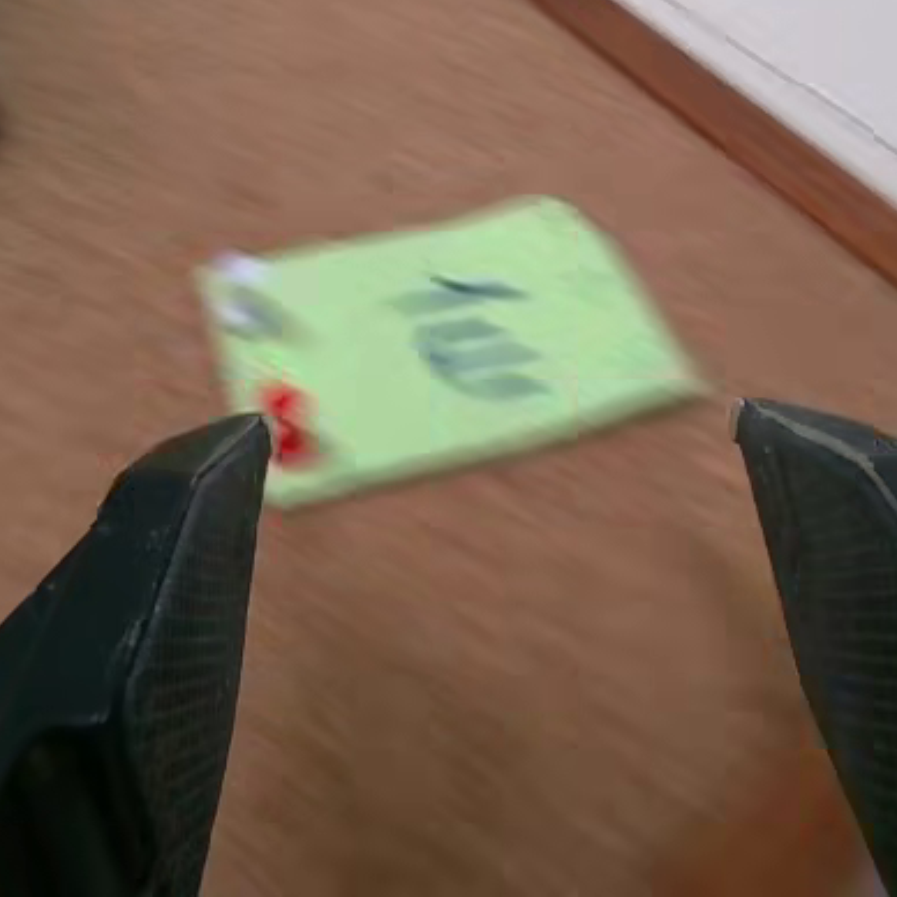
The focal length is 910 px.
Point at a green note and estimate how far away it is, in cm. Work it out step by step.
Pixel: (493, 331)
Opposite edges: (230, 392), (641, 291)
Apparent span = sqrt((641 - 230)^2 + (392 - 291)^2) = 423 px
Actual span ≈ 8.1 cm
Depth = focal length * actual span / apparent span = 910 * 8.1 / 423 = 17.4 cm
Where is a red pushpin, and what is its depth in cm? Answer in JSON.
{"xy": [283, 401], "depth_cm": 15.6}
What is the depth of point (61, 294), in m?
0.164
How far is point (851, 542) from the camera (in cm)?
7.9
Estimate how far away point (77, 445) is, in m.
0.147
